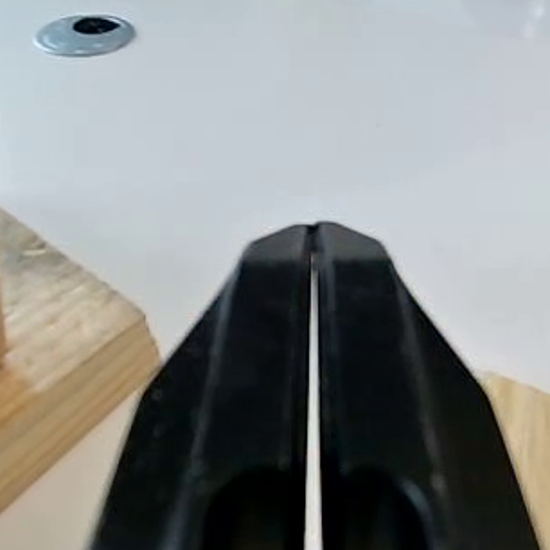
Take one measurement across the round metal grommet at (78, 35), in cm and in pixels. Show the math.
Real size ≈ 5.9 cm
Endpoints: (36, 35), (133, 35)
Size in the image = 133 − 36 = 97 px
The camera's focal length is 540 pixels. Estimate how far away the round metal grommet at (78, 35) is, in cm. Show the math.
Distance from the camera = focal length × real size ÷ size in the image = 540 × 5.9 ÷ 97 = 32.8 cm
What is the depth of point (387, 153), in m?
0.257
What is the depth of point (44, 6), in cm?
38.0
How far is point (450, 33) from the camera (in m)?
0.367
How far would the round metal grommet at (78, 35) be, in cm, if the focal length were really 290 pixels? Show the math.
Distance from the camera = focal length × real size ÷ size in the image = 290 × 5.9 ÷ 97 = 17.6 cm
